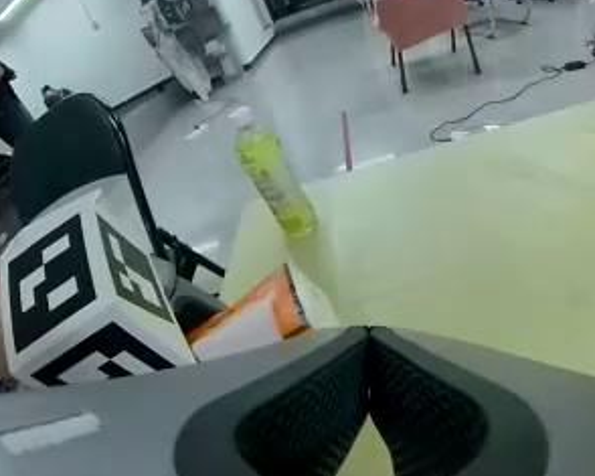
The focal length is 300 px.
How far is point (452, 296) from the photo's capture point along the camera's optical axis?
33.2cm

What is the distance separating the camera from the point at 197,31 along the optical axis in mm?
3461

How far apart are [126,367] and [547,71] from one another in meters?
2.019

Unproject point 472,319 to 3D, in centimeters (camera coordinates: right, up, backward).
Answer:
(18.7, -9.7, -30.4)

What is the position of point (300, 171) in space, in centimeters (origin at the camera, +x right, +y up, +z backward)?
(0.9, 32.7, -150.4)

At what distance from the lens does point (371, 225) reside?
0.464 meters

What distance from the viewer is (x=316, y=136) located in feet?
5.523

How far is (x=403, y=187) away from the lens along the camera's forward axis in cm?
48.3

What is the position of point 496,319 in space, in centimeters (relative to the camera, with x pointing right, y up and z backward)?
(20.9, -9.7, -28.9)

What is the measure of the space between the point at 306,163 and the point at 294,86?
1.372 meters

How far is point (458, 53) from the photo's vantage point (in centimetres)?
173.2

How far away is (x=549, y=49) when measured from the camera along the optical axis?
130.0 cm

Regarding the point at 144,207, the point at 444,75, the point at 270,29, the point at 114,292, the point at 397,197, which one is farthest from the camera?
the point at 270,29

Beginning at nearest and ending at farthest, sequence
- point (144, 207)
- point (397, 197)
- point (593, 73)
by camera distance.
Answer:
1. point (397, 197)
2. point (144, 207)
3. point (593, 73)

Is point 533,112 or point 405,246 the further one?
point 533,112

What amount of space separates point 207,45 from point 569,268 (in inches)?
161.86

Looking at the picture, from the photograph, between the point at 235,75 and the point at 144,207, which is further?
the point at 235,75

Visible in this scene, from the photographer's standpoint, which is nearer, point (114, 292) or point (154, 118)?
point (114, 292)

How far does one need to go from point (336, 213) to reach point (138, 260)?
37.7 centimetres

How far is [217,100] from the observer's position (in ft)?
10.561

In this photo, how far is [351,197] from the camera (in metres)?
0.527

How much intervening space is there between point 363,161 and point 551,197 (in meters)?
1.051

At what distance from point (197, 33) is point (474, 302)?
4440mm
